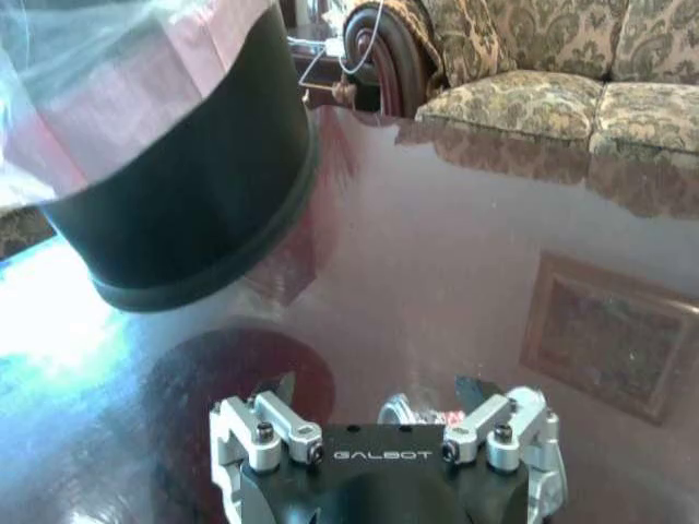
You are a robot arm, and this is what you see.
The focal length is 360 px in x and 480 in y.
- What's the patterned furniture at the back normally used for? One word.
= Sitting
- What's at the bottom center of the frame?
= It's the robot's gripper, black with silver metal linkages.
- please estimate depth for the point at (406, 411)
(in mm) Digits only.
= 294
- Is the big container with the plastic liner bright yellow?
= No, the container is black.
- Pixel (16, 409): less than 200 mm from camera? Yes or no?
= No
